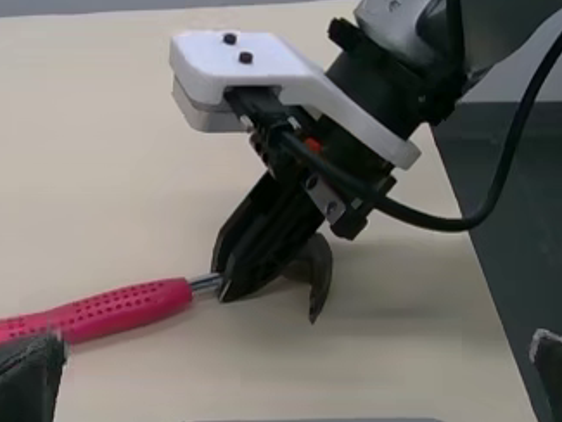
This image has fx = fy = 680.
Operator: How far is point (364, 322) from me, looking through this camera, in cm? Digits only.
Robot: 33.1
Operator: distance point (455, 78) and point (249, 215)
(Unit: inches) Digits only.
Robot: 4.4
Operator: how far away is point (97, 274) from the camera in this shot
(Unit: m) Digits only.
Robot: 0.361
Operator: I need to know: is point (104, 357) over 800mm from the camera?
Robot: No
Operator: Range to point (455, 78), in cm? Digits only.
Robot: 28.6
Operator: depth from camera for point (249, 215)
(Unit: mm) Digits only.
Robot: 331
